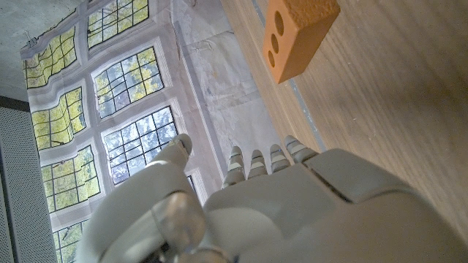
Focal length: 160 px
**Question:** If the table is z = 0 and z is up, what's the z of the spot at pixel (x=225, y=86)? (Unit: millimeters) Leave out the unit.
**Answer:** 96

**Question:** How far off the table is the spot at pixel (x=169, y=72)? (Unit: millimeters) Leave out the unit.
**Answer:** 260

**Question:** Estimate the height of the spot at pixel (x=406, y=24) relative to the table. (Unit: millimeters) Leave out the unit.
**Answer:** 0

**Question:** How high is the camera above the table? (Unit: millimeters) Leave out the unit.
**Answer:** 112

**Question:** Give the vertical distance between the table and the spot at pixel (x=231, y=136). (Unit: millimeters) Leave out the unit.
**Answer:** 138

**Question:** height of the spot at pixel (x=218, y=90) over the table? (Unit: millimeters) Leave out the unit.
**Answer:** 123

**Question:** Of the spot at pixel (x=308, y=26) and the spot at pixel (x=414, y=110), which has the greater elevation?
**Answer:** spot at pixel (x=308, y=26)

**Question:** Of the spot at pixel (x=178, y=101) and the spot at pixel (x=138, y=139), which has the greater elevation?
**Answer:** spot at pixel (x=138, y=139)

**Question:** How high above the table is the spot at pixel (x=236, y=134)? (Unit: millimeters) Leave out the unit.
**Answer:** 120

